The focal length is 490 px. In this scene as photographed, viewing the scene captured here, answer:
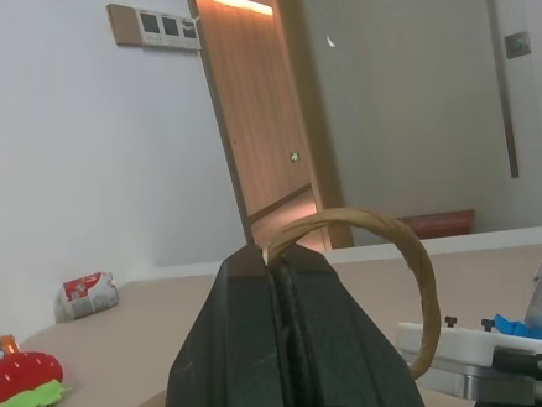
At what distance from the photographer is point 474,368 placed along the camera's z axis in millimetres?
178

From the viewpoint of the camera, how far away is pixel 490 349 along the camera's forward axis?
0.177 meters

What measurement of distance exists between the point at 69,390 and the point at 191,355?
21.44 inches

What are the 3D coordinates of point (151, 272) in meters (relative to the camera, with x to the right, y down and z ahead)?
(-0.252, 0.146, 1.004)

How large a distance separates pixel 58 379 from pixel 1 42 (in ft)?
1.964

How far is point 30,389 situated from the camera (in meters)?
0.478

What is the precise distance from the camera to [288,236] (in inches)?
3.29

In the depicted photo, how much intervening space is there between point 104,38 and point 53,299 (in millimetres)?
543

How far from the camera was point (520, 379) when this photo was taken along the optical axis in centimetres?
17.9

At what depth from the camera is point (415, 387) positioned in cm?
6.4

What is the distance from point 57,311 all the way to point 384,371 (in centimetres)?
83.7

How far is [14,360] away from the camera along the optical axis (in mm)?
503

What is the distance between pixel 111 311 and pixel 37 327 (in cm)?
12.4

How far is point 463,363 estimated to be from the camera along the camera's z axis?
0.586 ft

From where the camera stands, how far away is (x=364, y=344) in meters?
0.065

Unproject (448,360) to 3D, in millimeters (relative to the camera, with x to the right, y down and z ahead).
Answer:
(65, 58, 181)

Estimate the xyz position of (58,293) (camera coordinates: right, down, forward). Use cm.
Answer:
(-36.9, 15.7, 80.8)
